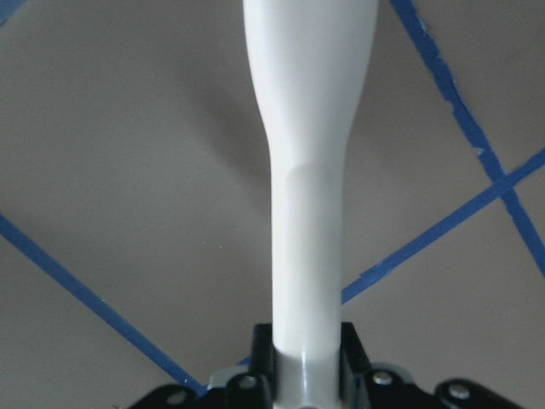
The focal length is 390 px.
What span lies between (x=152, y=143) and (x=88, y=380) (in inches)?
6.77

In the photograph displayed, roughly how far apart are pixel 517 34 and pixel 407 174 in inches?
3.55

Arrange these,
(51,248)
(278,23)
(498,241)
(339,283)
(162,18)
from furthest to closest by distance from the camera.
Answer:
(498,241), (51,248), (162,18), (339,283), (278,23)

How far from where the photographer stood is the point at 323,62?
10.4cm

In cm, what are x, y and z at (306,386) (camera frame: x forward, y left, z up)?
(12.3, -0.9, -5.8)

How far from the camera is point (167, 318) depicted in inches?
9.88

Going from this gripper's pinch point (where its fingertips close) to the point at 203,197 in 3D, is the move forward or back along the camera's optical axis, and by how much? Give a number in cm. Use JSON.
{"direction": "forward", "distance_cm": 6.3}

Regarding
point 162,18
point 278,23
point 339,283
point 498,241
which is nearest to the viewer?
point 278,23

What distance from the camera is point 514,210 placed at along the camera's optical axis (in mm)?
243

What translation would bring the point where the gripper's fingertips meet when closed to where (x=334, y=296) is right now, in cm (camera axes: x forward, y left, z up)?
(-3.8, -0.7, 3.1)

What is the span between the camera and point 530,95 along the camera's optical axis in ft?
0.711

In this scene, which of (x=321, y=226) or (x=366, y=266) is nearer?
(x=321, y=226)

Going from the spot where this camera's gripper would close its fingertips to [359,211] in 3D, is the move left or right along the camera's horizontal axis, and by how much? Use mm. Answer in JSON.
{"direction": "right", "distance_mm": 38}

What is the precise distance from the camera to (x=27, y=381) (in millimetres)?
262

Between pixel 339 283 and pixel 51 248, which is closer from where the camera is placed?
pixel 339 283

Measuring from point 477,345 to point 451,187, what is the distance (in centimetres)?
12.7

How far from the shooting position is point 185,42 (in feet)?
0.630

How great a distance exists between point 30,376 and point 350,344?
0.776 ft

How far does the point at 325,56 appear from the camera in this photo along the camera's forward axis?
0.104m

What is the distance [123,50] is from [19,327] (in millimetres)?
185

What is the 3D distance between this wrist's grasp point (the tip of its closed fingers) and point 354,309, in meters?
0.107

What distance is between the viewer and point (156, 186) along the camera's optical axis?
8.60 inches

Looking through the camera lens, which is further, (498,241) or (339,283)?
(498,241)

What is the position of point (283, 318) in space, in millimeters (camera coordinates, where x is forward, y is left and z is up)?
(123, -2, -37)

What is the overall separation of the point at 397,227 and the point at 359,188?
0.118 ft

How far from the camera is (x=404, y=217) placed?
0.238 m

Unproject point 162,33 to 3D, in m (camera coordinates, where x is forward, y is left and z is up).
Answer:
(0.190, 0.056, 0.081)
